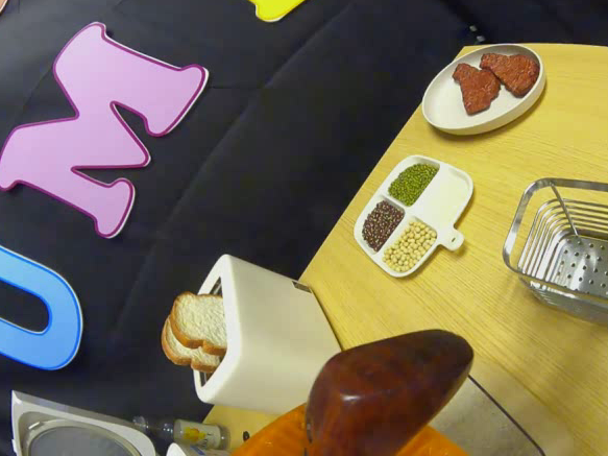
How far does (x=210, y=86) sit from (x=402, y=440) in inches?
23.38

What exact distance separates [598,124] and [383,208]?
0.308 metres

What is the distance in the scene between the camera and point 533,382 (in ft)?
0.627

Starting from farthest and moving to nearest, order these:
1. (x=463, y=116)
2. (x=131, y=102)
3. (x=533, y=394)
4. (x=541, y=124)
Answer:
(x=131, y=102)
(x=463, y=116)
(x=541, y=124)
(x=533, y=394)

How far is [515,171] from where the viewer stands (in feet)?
0.976

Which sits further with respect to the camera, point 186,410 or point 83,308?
point 186,410

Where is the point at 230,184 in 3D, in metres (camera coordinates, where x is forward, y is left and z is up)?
(0.578, 0.129, 0.088)

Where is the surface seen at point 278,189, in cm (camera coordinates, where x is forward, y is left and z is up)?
(61.0, 4.6, 8.0)

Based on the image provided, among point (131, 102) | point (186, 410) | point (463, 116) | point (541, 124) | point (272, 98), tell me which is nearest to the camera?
point (541, 124)

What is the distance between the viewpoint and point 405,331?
336 millimetres

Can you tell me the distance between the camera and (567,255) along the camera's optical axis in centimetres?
20.0

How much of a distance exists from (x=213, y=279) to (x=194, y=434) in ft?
1.133

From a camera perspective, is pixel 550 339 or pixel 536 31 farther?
pixel 536 31

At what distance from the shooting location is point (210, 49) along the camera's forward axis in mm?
493

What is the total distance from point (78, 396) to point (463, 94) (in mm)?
1023

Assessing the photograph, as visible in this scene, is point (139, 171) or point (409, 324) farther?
point (139, 171)

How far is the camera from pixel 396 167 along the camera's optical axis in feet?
1.498

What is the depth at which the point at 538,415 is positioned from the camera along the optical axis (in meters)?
0.170

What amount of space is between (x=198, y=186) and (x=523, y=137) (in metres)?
0.495

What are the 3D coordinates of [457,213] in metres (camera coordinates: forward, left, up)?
(0.331, -0.162, 0.020)

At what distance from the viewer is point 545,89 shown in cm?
29.3

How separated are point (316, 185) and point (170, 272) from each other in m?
0.330

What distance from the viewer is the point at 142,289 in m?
0.570
